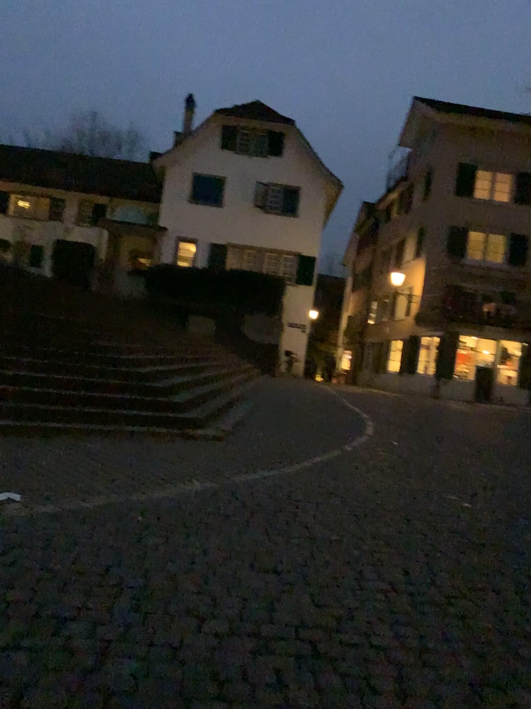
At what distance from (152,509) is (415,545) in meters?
1.93

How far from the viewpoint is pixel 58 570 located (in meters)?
3.07

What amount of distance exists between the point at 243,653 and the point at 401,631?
834mm

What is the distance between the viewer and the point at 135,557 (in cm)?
340

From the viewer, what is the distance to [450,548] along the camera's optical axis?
4.17 meters

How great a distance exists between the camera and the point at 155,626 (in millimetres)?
2596

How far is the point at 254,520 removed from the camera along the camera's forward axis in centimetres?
438

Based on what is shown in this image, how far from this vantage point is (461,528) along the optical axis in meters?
4.65

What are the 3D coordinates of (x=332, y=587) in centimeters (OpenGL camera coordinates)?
(37, -133, -326)

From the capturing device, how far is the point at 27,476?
4.81 m

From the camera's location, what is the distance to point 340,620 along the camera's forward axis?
9.40 ft

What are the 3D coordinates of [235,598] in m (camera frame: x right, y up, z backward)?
(-0.15, -1.27, -2.97)

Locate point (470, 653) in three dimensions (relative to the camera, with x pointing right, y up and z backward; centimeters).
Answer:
(93, -139, -267)

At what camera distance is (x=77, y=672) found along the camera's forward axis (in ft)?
7.11
